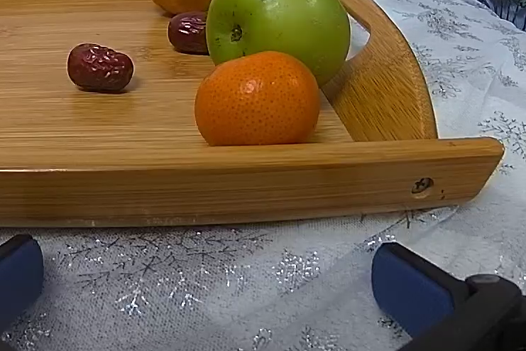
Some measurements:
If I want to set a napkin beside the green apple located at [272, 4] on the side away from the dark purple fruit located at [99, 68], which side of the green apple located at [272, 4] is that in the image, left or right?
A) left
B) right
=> B
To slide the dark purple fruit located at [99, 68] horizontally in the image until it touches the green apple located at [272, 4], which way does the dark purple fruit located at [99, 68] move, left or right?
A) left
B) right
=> B
